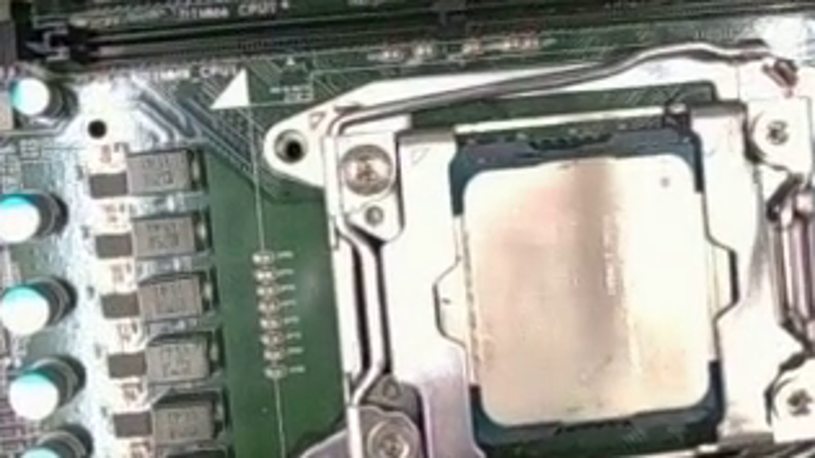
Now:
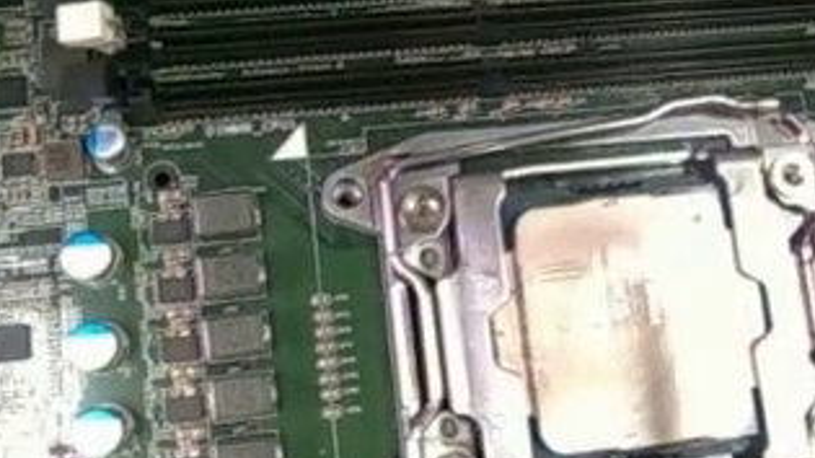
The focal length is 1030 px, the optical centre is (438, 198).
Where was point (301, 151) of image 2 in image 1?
[242, 99]
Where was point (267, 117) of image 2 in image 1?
[206, 63]
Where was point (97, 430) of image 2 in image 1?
[33, 394]
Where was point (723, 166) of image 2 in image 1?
[699, 123]
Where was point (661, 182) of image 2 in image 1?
[631, 137]
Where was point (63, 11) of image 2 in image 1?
out of view
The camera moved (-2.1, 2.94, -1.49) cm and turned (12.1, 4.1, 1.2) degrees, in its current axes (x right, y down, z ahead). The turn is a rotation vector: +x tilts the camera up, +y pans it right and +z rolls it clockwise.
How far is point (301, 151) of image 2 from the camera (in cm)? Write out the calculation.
Same point in image 1: (242, 99)
Lens distortion: small
Without the rotation = (242, 99) rotated by (-12.1, -4.1, -1.2) degrees = (164, 323)
Disparity in y = 323 - 151 = 172 px
Pixels from centre = 323 - 198 = 125 px
Depth = (focal length * move down - pixels from centre * move ahead) / disparity = (1030 * 2.94 - 125 * (-1.49)) / 172 = (3028.2 - (-186.25)) / 172 = 3214.45 / 172 = 18.7 cm
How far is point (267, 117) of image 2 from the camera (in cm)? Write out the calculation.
Same point in image 1: (206, 63)
Lens distortion: small
Without the rotation = (206, 63) rotated by (-12.1, -4.1, -1.2) degrees = (128, 287)
Disparity in y = 287 - 117 = 170 px
Pixels from centre = 287 - 198 = 89 px
Depth = (focal length * move down - pixels from centre * move ahead) / disparity = (1030 * 2.94 - 89 * (-1.49)) / 170 = (3028.2 - (-132.61)) / 170 = 3160.81 / 170 = 18.6 cm
